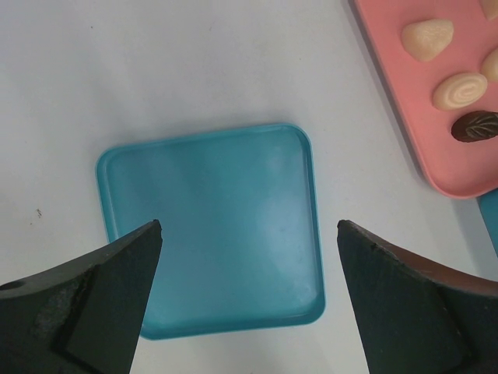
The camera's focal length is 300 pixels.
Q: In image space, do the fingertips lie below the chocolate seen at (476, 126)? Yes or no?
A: Yes
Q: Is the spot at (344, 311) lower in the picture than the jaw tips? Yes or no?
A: Yes
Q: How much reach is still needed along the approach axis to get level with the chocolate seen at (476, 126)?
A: 107 millimeters
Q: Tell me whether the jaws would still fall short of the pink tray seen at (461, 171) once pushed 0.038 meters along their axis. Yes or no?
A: Yes
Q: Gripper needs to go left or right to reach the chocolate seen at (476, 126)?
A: Right
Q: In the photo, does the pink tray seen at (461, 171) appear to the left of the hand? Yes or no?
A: No
